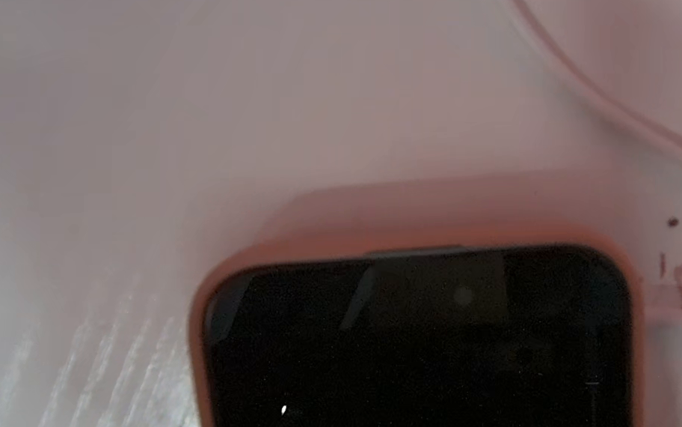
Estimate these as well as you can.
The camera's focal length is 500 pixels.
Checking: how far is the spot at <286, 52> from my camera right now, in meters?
About 0.093 m.
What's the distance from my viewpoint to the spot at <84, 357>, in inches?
About 4.1 in.
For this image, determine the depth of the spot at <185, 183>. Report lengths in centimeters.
About 9.8 cm.
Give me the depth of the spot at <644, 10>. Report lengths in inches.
About 3.2 in.
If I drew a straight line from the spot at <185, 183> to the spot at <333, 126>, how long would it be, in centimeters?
About 2.8 cm.
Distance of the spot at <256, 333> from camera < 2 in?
No.
